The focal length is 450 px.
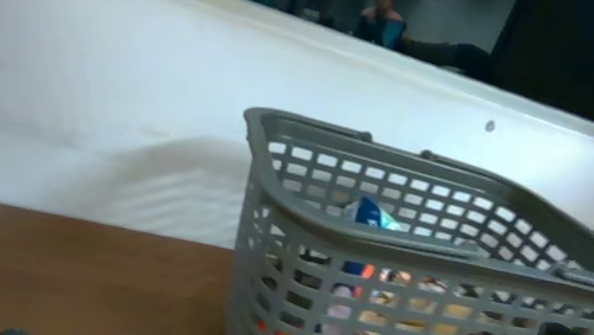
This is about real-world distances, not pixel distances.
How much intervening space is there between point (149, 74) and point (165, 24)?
0.07 m

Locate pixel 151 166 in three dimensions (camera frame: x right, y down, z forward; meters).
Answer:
(-0.220, -0.002, 0.688)

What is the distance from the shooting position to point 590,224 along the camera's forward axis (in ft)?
2.87

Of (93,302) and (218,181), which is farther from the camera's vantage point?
(218,181)

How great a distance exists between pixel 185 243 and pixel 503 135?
56.7cm

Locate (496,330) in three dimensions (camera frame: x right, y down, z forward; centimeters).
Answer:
(18.4, 15.0, 40.3)

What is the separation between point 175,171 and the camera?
0.70 meters

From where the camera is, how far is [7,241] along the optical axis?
594 mm

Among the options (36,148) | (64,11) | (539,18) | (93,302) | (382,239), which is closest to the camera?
(382,239)

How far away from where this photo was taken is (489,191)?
0.66 metres

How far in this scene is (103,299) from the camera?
0.56m

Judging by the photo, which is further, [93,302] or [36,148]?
[36,148]

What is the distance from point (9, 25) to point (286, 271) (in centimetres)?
50.4

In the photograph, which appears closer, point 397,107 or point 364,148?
point 364,148

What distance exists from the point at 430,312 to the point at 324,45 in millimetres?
426

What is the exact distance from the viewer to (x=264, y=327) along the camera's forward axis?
1.343 ft

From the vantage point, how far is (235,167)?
0.71 metres

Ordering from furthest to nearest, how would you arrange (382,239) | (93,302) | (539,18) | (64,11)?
(539,18) → (64,11) → (93,302) → (382,239)

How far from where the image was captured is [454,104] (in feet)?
2.42

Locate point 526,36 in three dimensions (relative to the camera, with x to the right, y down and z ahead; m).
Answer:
(0.401, -0.227, 0.790)

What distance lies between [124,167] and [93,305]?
21.8cm

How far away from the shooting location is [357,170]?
0.63 m

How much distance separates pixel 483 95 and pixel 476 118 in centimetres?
4.0
